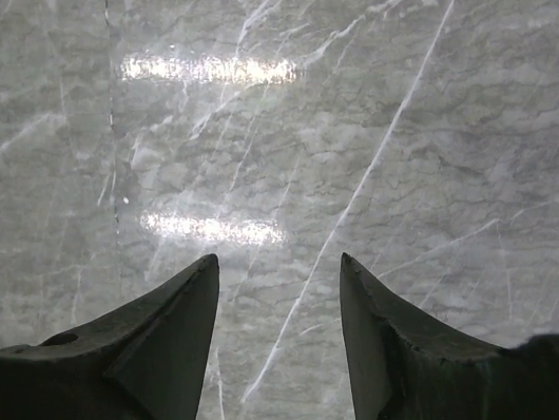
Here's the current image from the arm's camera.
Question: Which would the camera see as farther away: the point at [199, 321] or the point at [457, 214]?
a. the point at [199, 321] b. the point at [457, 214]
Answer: b

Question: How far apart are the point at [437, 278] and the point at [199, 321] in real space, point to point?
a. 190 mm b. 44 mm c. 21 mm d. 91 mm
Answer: a

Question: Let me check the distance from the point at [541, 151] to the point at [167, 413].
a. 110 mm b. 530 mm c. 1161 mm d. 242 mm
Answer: d

